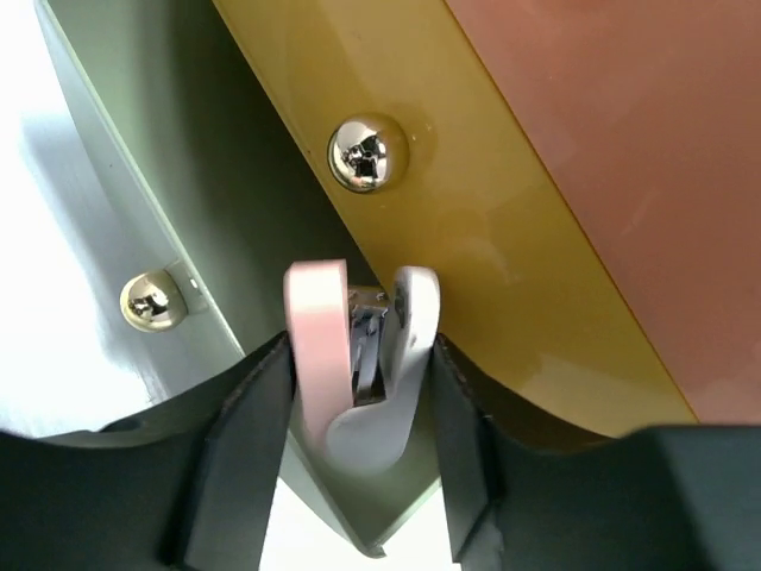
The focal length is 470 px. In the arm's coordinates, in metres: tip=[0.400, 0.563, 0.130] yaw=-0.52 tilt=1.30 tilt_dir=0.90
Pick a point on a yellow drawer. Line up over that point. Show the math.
Yellow drawer: pixel (535, 309)
Spot straight below the gripper: (361, 344)
Gap right in the picture ≈ 0.026 m
Gap up in the picture ≈ 0.001 m
Picture right, in the arm's axes = (cos(yaw), sin(yaw)) = (cos(-0.52), sin(-0.52)) = (0.868, -0.497)
Picture up, in the arm's axes = (-sin(yaw), cos(yaw)) = (0.497, 0.868)
Move = gap right * picture right + gap up * picture up = 0.026 * (0.868, -0.497) + 0.001 * (0.497, 0.868) = (0.023, -0.012) m
New position = tip + move = (0.400, 0.563) + (0.023, -0.012) = (0.423, 0.551) m
Distance to move = sqrt(0.023^2 + (-0.012)^2) = 0.026 m
Lined up before moving (within 0.02 m)? 0.026 >= 0.02, so no
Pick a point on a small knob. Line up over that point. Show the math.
Small knob: pixel (369, 149)
Spot straight below the gripper: (361, 344)
Gap right in the picture ≈ -0.018 m
Gap up in the picture ≈ 0.043 m
Picture right, in the arm's axes = (cos(yaw), sin(yaw)) = (cos(-0.52), sin(-0.52)) = (0.868, -0.497)
Picture up, in the arm's axes = (-sin(yaw), cos(yaw)) = (0.497, 0.868)
Move = gap right * picture right + gap up * picture up = -0.018 * (0.868, -0.497) + 0.043 * (0.497, 0.868) = (0.006, 0.046) m
New position = tip + move = (0.400, 0.563) + (0.006, 0.046) = (0.406, 0.609) m
Distance to move = sqrt(0.006^2 + 0.046^2) = 0.046 m
Lined up before moving (within 0.02 m)? 0.046 >= 0.02, so no
